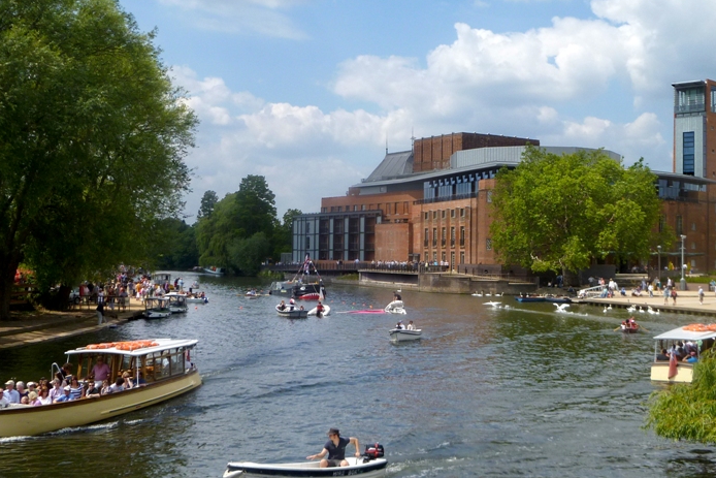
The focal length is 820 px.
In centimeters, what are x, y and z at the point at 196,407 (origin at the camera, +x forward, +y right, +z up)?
(3313, -634, -663)

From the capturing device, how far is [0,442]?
27.1 m

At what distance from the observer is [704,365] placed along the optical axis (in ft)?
67.7

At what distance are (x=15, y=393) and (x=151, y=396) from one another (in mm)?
5963

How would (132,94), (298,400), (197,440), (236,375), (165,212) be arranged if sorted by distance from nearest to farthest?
(197,440) → (298,400) → (236,375) → (132,94) → (165,212)

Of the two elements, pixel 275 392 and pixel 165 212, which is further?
pixel 165 212

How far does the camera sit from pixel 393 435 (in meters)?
28.3

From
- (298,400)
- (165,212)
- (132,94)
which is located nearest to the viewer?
(298,400)

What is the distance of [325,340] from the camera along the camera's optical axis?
2204 inches

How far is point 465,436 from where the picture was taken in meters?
28.2

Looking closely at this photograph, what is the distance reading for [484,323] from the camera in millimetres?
67738

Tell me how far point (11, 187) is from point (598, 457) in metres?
35.7

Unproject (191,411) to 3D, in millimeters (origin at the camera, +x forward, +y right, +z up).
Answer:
(32333, -6386, -6622)

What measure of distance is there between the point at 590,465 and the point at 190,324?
151 feet

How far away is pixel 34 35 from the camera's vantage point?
148ft

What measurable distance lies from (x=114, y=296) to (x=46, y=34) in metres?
32.3

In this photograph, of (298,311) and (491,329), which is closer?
(491,329)

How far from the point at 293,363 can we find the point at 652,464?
78.0 ft

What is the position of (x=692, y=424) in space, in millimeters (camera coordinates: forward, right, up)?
(19669, 8122, -4507)

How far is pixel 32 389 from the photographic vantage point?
28.7 metres

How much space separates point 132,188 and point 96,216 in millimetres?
3734

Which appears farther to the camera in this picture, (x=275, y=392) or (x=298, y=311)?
(x=298, y=311)

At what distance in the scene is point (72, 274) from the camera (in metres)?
58.2
